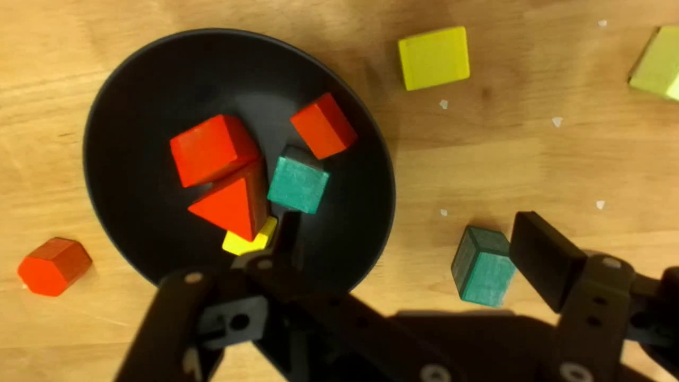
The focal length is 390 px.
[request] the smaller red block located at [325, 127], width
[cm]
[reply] approximately 2.8 cm
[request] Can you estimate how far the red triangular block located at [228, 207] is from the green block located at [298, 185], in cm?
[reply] approximately 4.6 cm
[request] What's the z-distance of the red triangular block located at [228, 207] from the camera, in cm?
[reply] approximately 24.3 cm
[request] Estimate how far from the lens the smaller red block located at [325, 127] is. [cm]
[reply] approximately 22.6 cm
